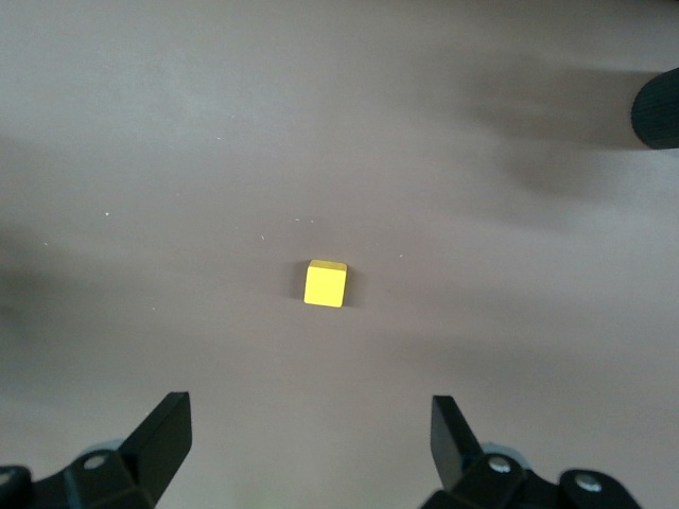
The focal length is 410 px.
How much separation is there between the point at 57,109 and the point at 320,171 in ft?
1.19

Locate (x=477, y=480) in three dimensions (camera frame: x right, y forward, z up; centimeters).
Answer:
(3.3, 9.9, -5.5)

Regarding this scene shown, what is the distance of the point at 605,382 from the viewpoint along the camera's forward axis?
0.60m

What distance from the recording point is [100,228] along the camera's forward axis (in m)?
0.57

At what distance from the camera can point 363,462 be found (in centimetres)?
63.4

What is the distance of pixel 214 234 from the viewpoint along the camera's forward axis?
1.876ft

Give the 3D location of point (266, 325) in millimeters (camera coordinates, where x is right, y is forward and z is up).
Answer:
(-109, 595, -100)

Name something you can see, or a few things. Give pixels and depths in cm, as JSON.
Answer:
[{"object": "block", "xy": [326, 282], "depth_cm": 53.2}]

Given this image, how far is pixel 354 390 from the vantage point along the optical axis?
61.1 cm

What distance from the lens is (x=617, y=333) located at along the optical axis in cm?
58.4

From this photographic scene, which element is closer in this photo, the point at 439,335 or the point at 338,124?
the point at 338,124

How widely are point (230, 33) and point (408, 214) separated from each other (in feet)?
1.08

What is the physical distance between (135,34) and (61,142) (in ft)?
0.58

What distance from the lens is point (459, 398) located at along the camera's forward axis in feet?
2.00

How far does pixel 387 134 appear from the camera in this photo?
0.54m

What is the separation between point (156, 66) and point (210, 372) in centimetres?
43.3

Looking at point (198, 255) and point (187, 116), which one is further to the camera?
point (198, 255)

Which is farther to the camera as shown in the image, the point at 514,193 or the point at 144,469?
the point at 514,193
